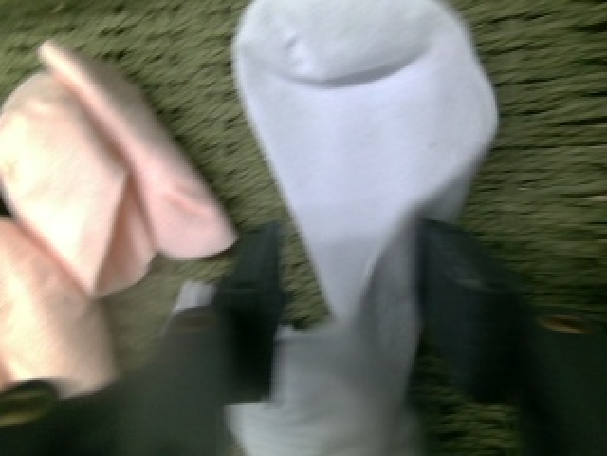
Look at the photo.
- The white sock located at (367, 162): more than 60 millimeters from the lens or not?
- Yes.
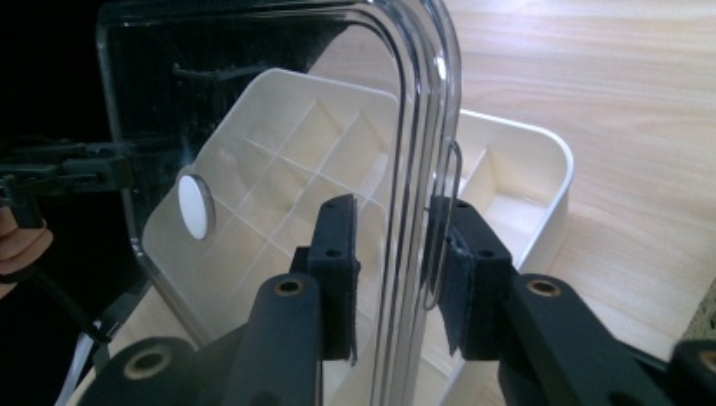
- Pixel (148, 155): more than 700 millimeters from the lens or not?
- No.
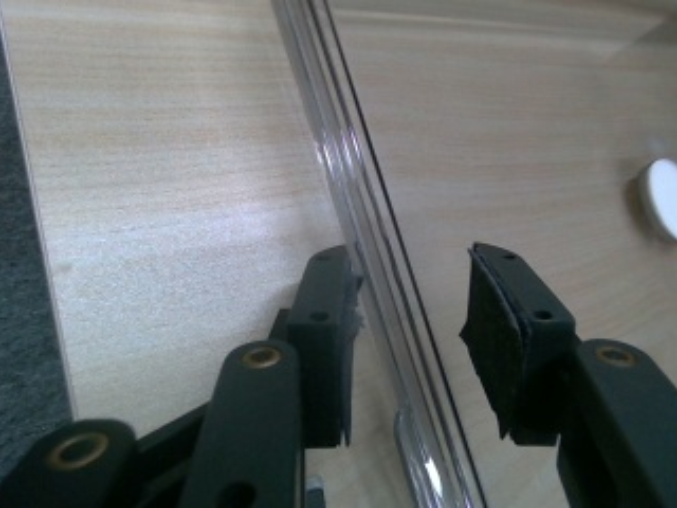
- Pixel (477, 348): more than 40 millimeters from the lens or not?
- Yes.
